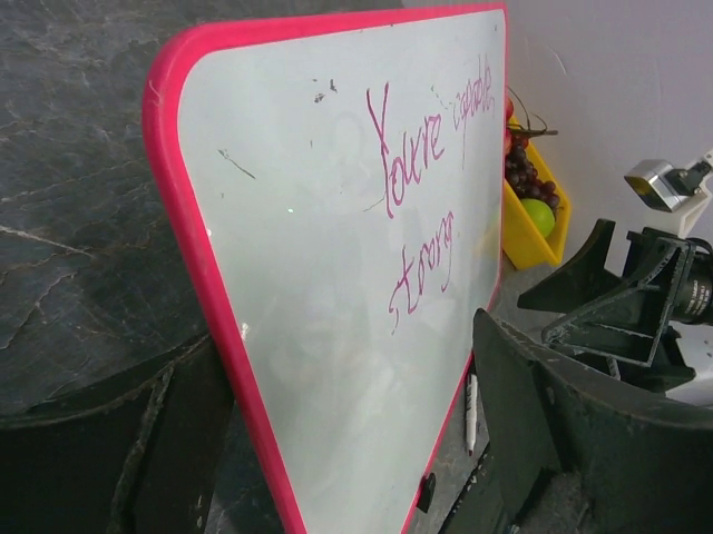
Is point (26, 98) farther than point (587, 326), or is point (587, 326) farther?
point (587, 326)

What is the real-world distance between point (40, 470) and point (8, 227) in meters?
0.212

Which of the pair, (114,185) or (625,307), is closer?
(114,185)

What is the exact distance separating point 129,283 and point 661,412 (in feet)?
0.866

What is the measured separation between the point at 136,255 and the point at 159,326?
0.153ft

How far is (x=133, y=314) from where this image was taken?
0.250 meters

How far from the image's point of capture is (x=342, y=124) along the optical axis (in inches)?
6.38

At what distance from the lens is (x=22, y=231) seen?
0.228m

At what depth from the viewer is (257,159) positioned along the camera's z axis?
0.123m

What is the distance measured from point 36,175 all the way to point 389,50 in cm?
20.7

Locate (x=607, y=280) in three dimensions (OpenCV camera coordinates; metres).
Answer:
(0.244, 0.013, 0.433)

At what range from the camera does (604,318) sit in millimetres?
349

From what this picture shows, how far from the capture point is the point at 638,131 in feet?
2.296

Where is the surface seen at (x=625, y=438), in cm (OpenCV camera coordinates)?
(4.1, 2.7, 6.8)

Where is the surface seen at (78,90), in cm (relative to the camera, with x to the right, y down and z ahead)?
(-18.6, -11.6, 28.2)

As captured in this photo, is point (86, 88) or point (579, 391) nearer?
point (579, 391)

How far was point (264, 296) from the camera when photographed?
0.132 metres

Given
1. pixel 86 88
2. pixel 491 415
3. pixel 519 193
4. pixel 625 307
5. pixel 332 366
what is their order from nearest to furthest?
pixel 491 415
pixel 332 366
pixel 86 88
pixel 625 307
pixel 519 193

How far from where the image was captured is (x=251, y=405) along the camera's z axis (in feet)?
0.434

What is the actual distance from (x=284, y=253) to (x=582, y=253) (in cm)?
38.8

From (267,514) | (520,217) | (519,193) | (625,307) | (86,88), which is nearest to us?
(267,514)

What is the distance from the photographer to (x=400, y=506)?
0.277m

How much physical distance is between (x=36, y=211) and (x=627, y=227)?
32.26 inches
